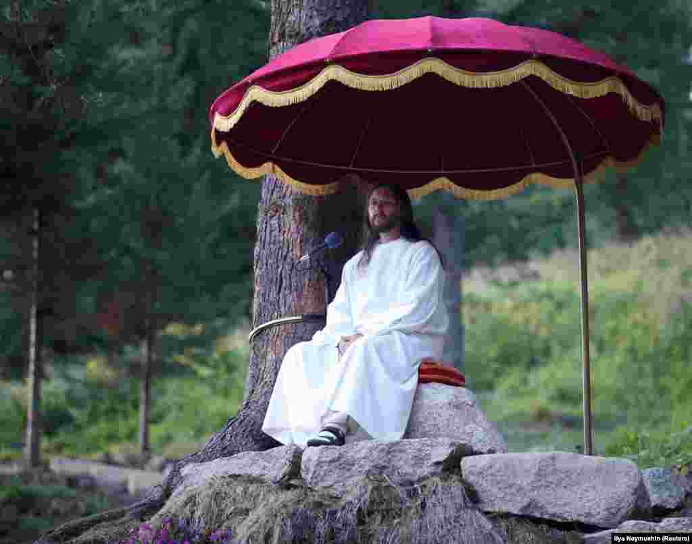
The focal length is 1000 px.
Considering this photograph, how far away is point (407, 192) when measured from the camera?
8.17m

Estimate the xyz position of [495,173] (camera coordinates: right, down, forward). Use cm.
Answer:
(126, -83, 841)

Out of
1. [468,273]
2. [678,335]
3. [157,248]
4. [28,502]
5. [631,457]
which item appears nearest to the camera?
[631,457]

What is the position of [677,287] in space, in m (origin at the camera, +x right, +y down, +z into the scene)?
(5.59, 0.26, 16.81)

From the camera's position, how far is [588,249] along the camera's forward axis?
22.2 metres

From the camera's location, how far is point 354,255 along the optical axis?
779cm

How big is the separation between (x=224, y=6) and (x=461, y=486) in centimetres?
761

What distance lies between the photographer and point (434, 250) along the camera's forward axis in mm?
7191

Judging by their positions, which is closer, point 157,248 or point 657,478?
point 657,478

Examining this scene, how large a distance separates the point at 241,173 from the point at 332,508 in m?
2.98

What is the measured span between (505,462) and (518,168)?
3370 mm

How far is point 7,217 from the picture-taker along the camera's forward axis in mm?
11367

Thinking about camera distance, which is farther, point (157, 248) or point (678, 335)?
point (678, 335)

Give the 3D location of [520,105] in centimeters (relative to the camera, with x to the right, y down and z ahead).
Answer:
(138, -131, 786)

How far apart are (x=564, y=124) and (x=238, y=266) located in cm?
773

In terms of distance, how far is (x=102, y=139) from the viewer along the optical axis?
11172 mm

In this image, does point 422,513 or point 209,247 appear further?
point 209,247

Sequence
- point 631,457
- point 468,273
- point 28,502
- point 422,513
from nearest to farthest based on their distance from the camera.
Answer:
point 422,513 < point 631,457 < point 28,502 < point 468,273

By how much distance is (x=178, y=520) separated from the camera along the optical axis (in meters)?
5.99

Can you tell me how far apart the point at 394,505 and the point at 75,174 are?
6.97 metres

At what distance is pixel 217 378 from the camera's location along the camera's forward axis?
18828 mm

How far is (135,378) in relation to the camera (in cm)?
1761

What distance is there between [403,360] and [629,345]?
10874 millimetres
